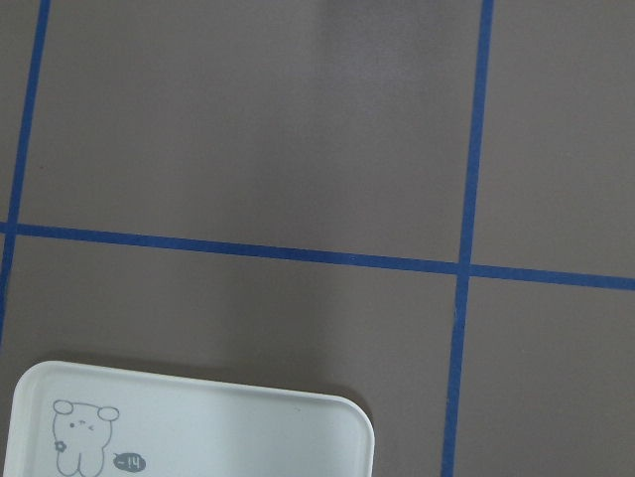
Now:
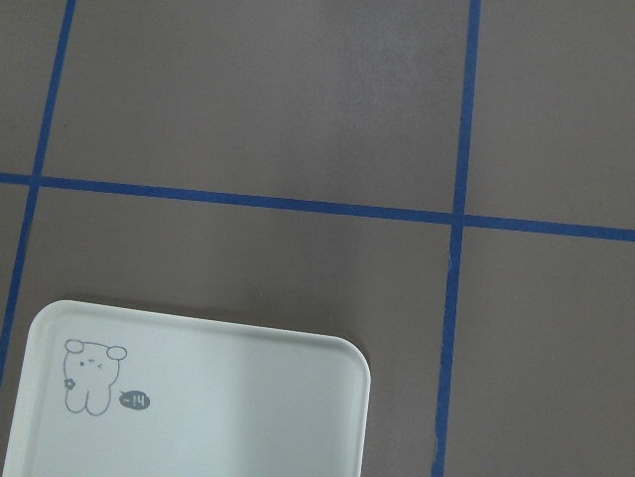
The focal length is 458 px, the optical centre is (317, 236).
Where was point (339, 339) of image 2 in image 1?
[342, 398]
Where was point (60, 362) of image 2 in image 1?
[48, 424]
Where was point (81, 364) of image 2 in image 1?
[71, 425]
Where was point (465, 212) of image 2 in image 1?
[472, 261]
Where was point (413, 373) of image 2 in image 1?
[418, 430]
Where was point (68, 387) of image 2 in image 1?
[59, 449]
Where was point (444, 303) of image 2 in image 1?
[450, 358]
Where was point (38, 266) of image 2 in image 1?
[19, 322]
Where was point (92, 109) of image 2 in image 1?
[69, 150]
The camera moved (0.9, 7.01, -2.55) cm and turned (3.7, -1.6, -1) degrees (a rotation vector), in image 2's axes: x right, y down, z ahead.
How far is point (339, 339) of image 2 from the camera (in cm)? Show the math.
In image 1: (342, 398)
Lens distortion: small
Without the rotation = (342, 398) rotated by (-3.7, 1.6, 1) degrees = (352, 433)
Shift in y = 433 - 339 = 94 px
Pixels from centre = 433 - 236 = 197 px
Depth = (focal length * move down - pixels from centre * move ahead) / shift = (458 * 7.01 - 197 * (-2.55)) / 94 = (3210.58 - (-502.35)) / 94 = 3712.93 / 94 = 39.5 cm
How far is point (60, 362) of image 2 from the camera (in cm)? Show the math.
In image 1: (48, 424)
Lens distortion: small
Without the rotation = (48, 424) rotated by (-3.7, 1.6, 1) degrees = (54, 451)
Shift in y = 451 - 362 = 89 px
Pixels from centre = 451 - 236 = 215 px
Depth = (focal length * move down - pixels from centre * move ahead) / shift = (458 * 7.01 - 215 * (-2.55)) / 89 = (3210.58 - (-548.25)) / 89 = 3758.83 / 89 = 42.2 cm
